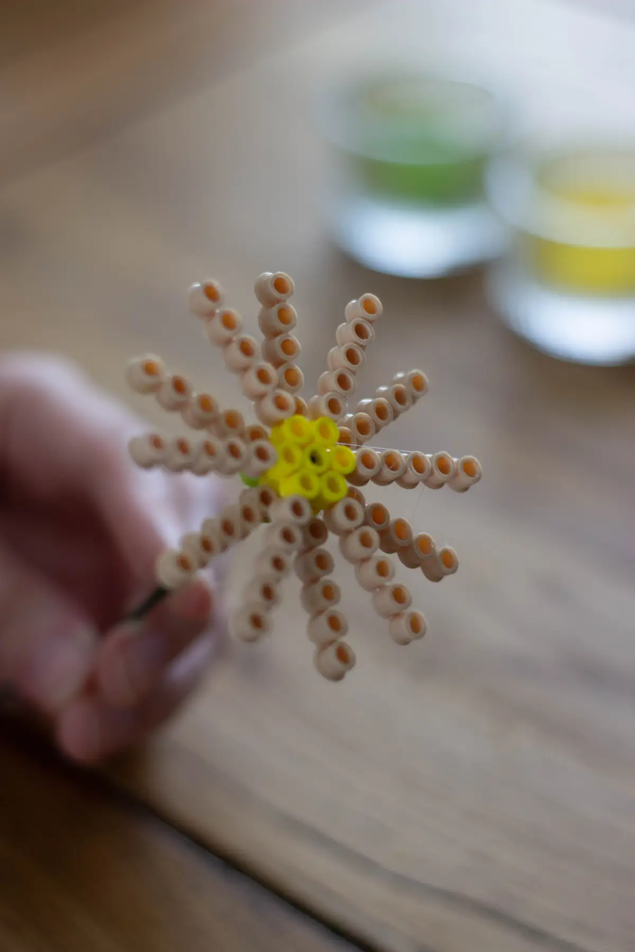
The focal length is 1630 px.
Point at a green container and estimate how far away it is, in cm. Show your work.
Location: (413, 171)
Edges: (398, 77), (428, 275)
Apparent span = √((428 - 398)² + (275 - 77)²) = 200 px
Actual span ≈ 6.3 cm
Depth = focal length × actual span / apparent span = 1630 × 6.3 / 200 = 51.3 cm
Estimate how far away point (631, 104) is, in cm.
58.8
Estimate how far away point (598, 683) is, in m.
0.368
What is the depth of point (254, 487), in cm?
28.0
